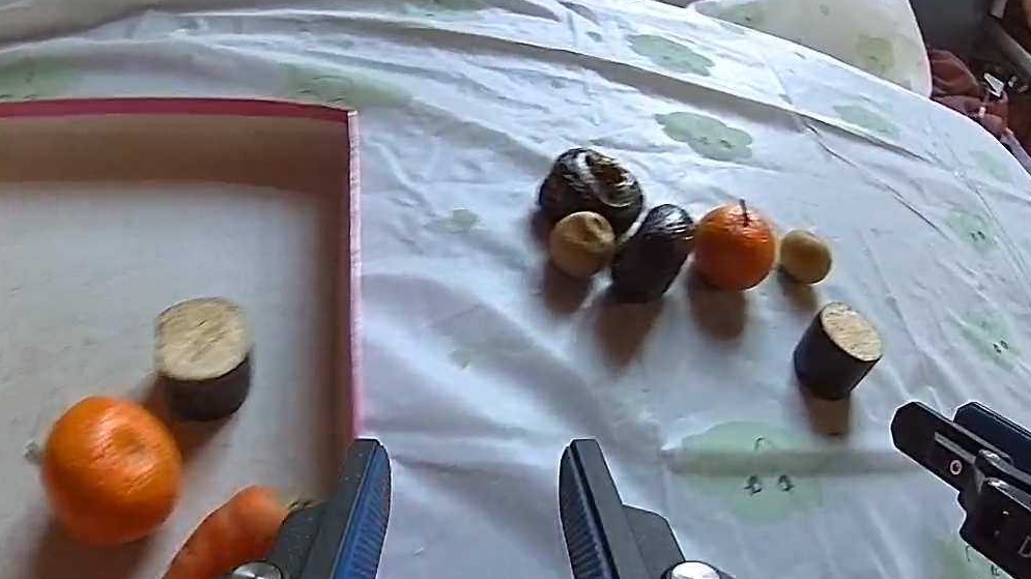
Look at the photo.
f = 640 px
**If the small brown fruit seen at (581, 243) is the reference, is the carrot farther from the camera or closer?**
closer

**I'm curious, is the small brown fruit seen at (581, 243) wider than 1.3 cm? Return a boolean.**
true

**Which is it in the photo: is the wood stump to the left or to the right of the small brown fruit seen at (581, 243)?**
left

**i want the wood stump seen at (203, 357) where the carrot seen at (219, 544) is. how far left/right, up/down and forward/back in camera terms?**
1.3 cm to the right, 4.6 cm down and 2.7 cm back

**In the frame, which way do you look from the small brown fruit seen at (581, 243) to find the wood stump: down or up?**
down

